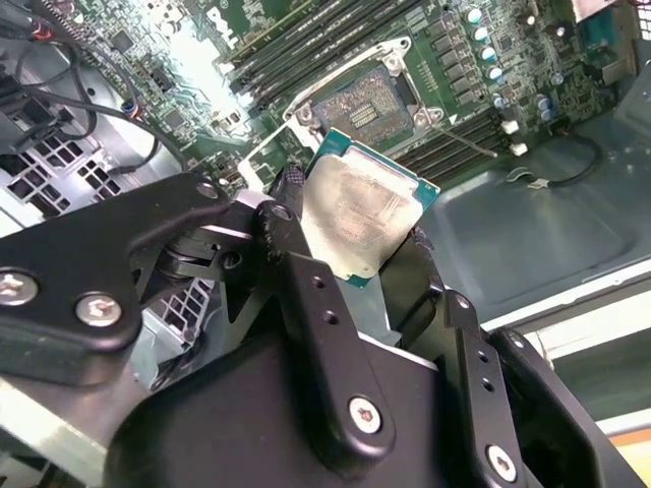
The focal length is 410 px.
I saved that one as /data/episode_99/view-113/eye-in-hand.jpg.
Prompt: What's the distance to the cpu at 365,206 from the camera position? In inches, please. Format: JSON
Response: {"answer_in": 6}

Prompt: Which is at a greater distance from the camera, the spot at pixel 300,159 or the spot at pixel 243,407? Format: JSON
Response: {"answer": "spot at pixel 300,159"}

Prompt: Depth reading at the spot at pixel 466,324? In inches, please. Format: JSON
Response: {"answer_in": 4}

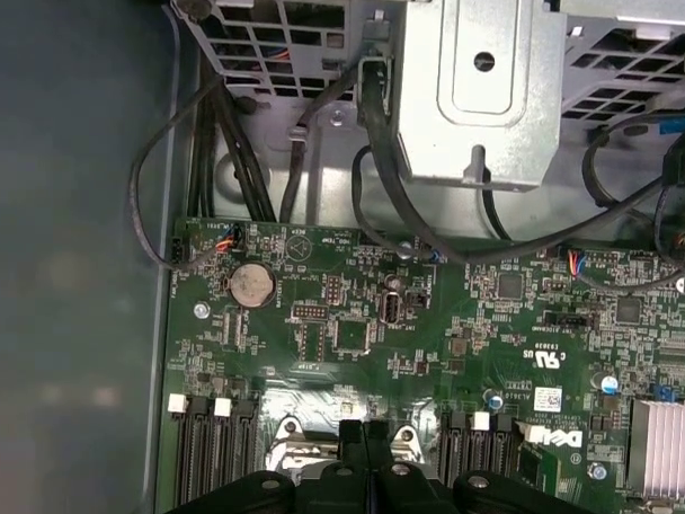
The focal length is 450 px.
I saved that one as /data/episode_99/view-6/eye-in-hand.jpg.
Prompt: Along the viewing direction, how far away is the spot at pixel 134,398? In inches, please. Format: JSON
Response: {"answer_in": 7}

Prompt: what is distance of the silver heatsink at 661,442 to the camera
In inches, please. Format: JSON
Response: {"answer_in": 8}

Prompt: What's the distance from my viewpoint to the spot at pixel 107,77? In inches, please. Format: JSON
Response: {"answer_in": 6}

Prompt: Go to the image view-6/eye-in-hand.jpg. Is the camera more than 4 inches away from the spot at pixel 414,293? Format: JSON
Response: {"answer": true}

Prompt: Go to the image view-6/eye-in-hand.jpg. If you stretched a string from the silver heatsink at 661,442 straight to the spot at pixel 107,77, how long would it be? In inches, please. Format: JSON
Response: {"answer_in": 11}

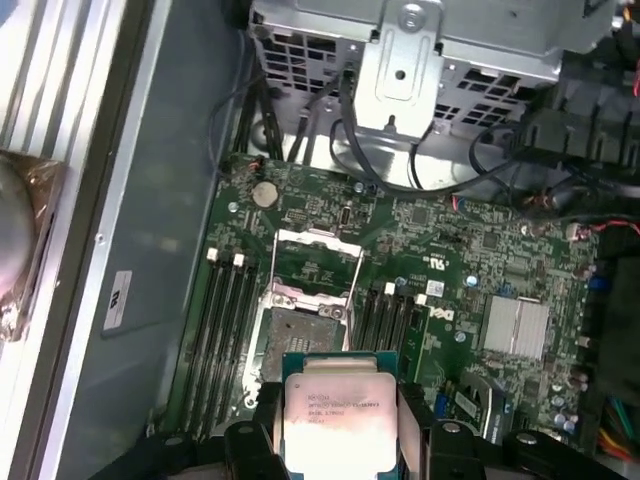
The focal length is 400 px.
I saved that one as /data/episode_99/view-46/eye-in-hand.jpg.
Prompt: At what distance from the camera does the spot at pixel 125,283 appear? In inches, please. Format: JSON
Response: {"answer_in": 8}

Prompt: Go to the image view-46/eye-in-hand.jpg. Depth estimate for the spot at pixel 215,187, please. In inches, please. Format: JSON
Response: {"answer_in": 12}

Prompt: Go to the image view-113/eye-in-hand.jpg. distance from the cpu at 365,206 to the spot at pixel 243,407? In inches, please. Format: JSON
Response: {"answer_in": 4}

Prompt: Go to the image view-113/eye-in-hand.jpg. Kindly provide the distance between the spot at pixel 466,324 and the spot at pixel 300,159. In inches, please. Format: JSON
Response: {"answer_in": 9}

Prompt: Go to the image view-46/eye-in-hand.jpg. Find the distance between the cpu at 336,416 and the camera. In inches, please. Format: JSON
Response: {"answer_in": 6}

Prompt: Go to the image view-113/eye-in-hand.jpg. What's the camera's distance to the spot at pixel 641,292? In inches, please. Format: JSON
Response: {"answer_in": 8}

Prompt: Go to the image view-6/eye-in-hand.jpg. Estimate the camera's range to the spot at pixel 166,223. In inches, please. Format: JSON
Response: {"answer_in": 8}

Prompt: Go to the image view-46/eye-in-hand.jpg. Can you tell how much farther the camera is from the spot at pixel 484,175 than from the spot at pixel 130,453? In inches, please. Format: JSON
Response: {"answer_in": 8}

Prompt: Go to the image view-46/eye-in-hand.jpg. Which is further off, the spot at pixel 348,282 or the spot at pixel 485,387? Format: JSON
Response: {"answer": "spot at pixel 348,282"}

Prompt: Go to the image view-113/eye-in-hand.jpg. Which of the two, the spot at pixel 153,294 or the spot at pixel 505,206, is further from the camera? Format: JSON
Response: {"answer": "spot at pixel 505,206"}

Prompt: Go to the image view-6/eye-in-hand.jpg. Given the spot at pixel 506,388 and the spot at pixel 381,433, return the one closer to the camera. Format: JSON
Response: {"answer": "spot at pixel 381,433"}

